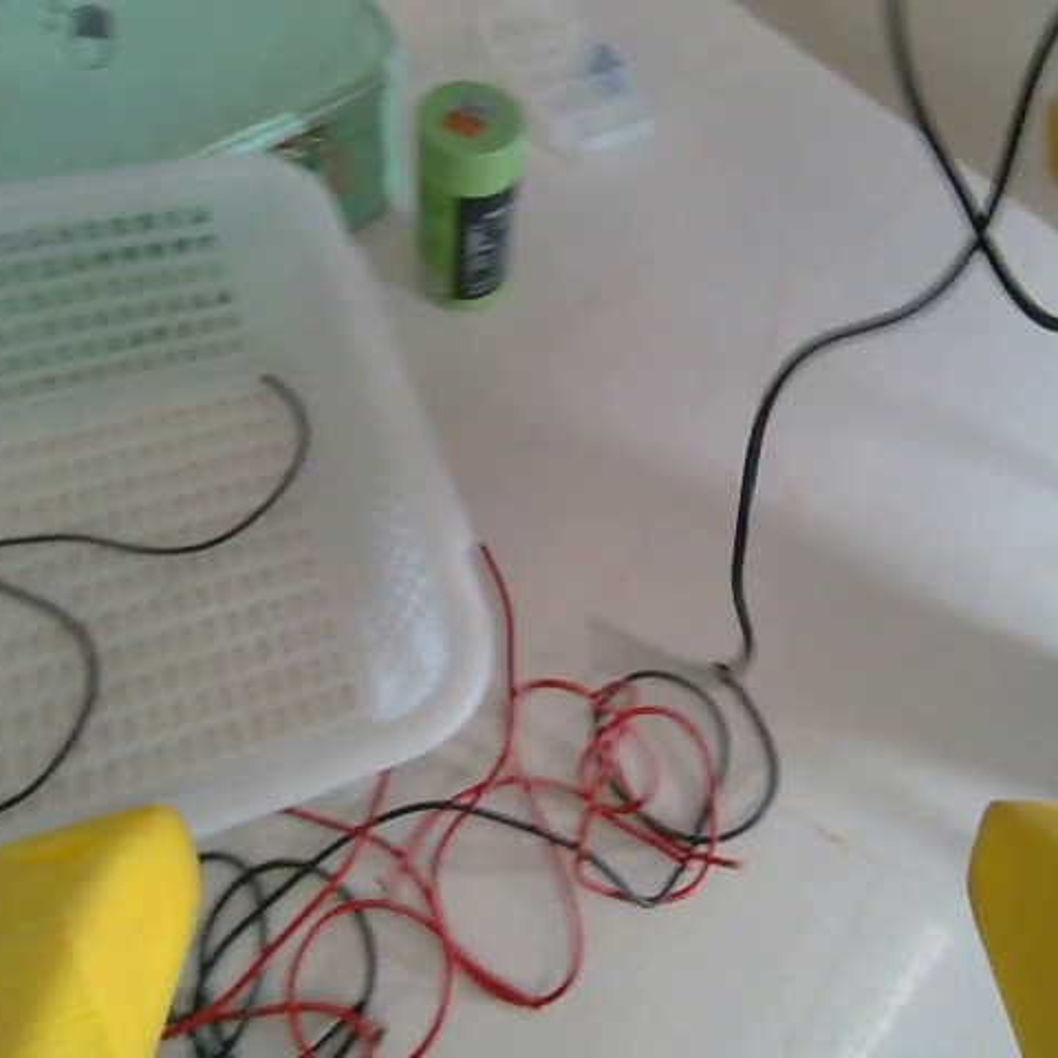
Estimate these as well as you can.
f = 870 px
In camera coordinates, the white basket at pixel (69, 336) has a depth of 38.1 centimeters.
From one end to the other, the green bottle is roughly 10.9 centimeters.
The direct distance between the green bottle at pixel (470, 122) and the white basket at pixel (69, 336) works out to 20.2 centimeters.
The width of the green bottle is 4.5 centimeters.
